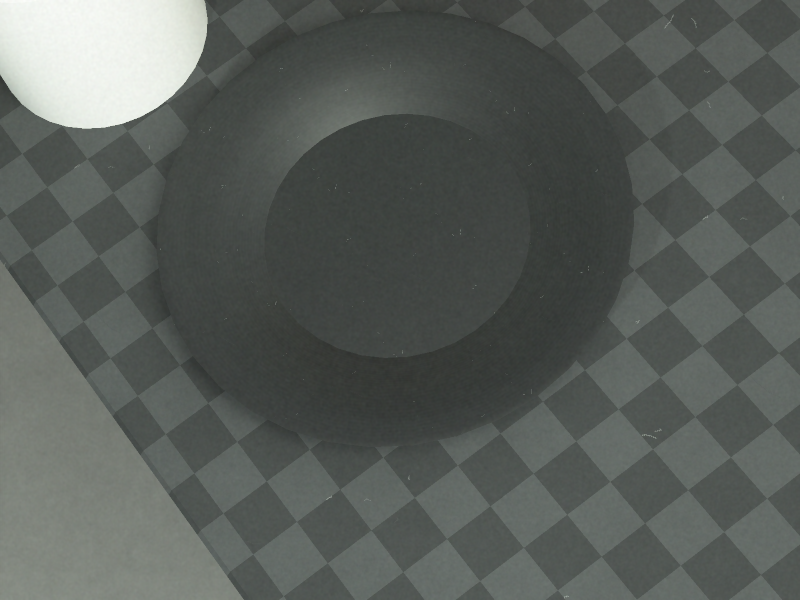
[request] Where along the depth axis is the spot at (x=337, y=537), counting from the camera? In cm, please.
[reply] It's about 69 cm away.
[request] Need depth of the spot at (x=284, y=598) from the camera. In cm, please.
[reply] Looks like 68 cm.
[request] How far is the spot at (x=321, y=570) from me, looking through this camera? In cm, please.
[reply] 68 cm, roughly.
[request] Length of the straight line joining the spot at (x=529, y=509) and the spot at (x=22, y=309)? In cm, please.
[reply] Best guess: 103 cm.
[request] From the spot at (x=284, y=598), how far is the spot at (x=412, y=239)? In cm, please.
[reply] Looks like 15 cm.
[request] depth from camera for the spot at (x=384, y=103)
In cm, please.
[reply] It's roughly 75 cm from the lens.
[request] Seen from the camera, which is farther off, the spot at (x=412, y=239) or the spot at (x=22, y=309)?
[reply] The spot at (x=22, y=309) is the farther one.
